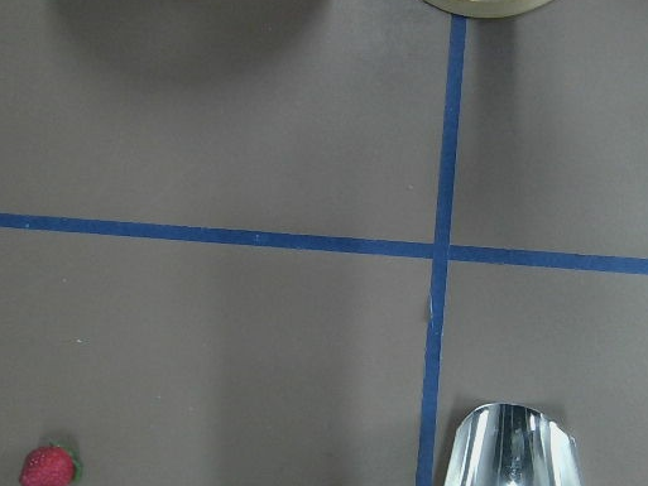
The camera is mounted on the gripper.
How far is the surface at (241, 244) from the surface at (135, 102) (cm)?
In the real scene, the surface at (241, 244) and the surface at (135, 102) are separated by 13 cm, point to point.
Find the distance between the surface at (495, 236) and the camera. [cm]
The camera depth at the surface at (495, 236) is 38 cm.
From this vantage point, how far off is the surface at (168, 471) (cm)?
The distance from the camera to the surface at (168, 471) comes out to 39 cm.
